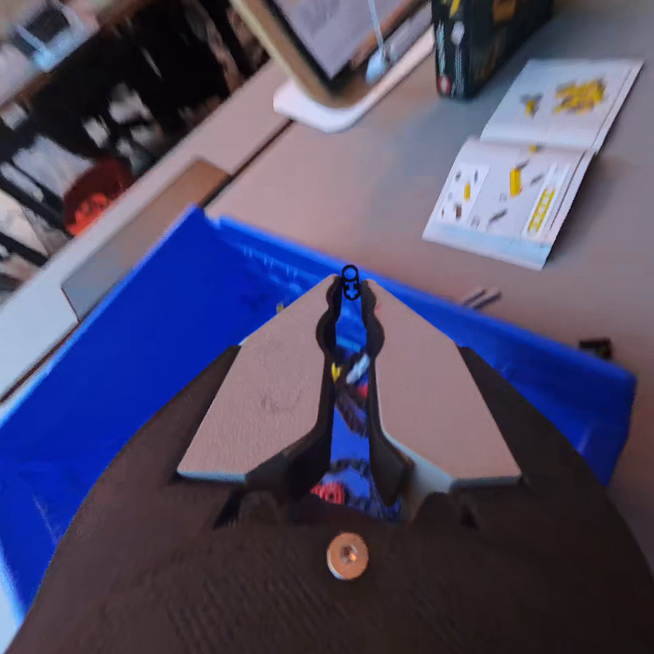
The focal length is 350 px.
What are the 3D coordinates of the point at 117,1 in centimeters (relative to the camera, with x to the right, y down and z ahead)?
(-71.1, -112.6, 120.7)

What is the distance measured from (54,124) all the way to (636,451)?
1.846m

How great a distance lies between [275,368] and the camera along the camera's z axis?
0.295 ft

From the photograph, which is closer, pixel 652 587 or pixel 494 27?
pixel 652 587

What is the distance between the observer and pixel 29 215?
246.9cm

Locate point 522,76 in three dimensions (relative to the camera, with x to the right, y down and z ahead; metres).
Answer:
(0.202, -0.259, 0.332)

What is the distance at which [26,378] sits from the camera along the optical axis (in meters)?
0.424

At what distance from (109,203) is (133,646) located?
6.087 ft

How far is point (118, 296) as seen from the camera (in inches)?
9.87

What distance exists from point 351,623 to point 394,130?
424 mm

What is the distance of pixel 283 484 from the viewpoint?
0.231ft

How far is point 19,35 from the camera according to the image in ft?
3.862

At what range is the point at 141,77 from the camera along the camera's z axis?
1.782 m

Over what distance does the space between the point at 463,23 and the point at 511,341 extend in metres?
0.316

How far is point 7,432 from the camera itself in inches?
9.22

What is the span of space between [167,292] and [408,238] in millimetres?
203

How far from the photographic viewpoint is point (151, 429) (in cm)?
7.6

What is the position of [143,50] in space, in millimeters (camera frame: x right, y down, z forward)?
(-732, -1121, 1414)

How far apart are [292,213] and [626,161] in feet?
0.990
